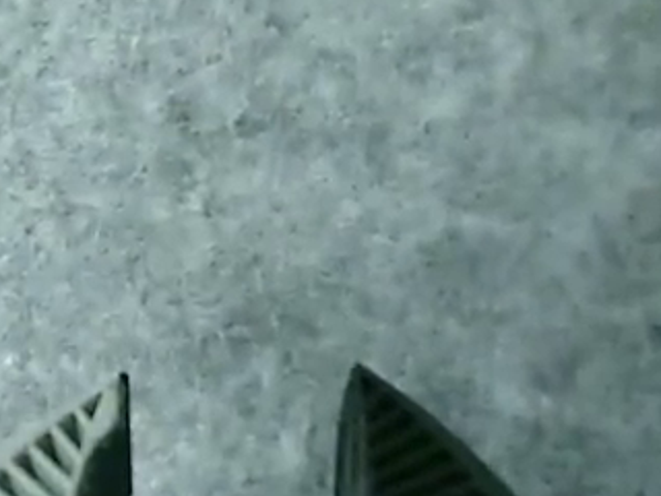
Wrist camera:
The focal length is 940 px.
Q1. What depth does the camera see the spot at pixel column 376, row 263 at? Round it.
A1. 14 cm

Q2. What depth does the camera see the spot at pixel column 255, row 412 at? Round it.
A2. 14 cm

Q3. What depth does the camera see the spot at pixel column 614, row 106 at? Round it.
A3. 14 cm

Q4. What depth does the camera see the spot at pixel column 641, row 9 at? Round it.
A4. 14 cm

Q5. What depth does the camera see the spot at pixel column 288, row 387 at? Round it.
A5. 14 cm

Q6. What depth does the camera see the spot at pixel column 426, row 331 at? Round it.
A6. 14 cm

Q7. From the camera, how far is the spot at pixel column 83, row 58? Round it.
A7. 14 cm

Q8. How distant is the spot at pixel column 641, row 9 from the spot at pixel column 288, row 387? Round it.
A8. 7 cm

